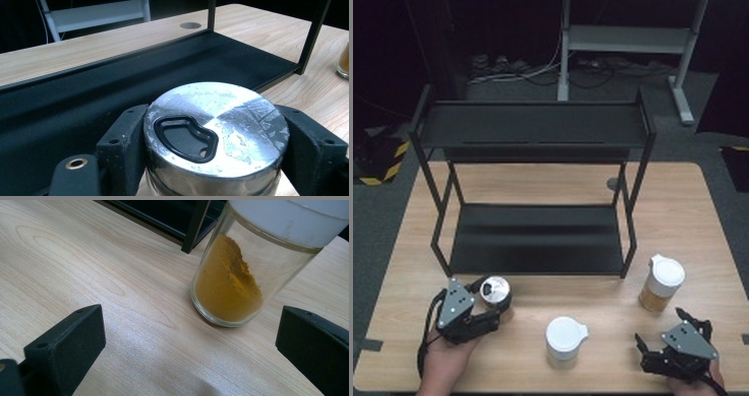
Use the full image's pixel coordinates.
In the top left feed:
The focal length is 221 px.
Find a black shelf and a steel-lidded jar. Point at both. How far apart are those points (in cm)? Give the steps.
Black shelf: at (125, 82), depth ≈ 24.9 cm
Steel-lidded jar: at (216, 139), depth ≈ 7.5 cm
Gap in the image plane ≈ 8.8 cm
Depth gap = 24.9 - 7.5 = 17.4 cm
Straight-line distance = √(gap in the image plane² + depth gap²) = √(8.8² + 17.4²) = 19.5 cm
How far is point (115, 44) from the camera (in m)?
0.37
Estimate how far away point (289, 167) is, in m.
0.09
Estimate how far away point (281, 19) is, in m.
0.50
